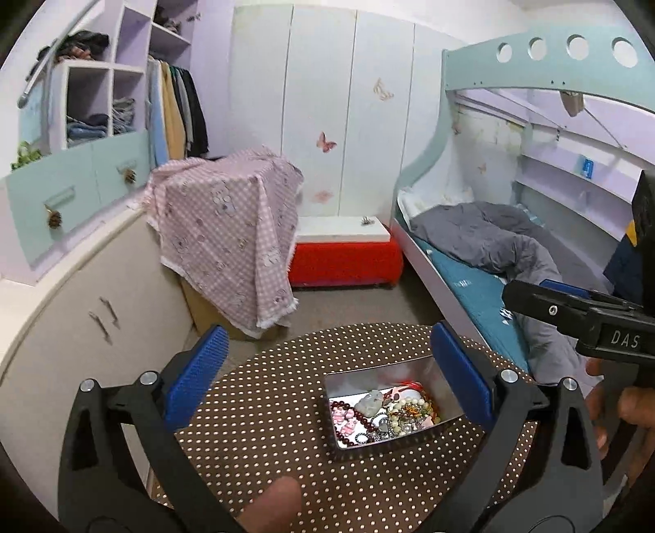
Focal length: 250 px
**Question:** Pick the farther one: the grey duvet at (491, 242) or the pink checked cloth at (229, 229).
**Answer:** The grey duvet, by depth.

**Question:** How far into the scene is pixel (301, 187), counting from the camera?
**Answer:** Pixel (301, 187) sits about 159.4 cm away.

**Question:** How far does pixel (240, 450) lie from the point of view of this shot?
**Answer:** 21.4 cm from the camera.

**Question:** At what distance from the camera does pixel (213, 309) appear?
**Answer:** Depth: 107.6 cm.

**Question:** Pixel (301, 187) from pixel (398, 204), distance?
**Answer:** Looks like 64.0 cm.

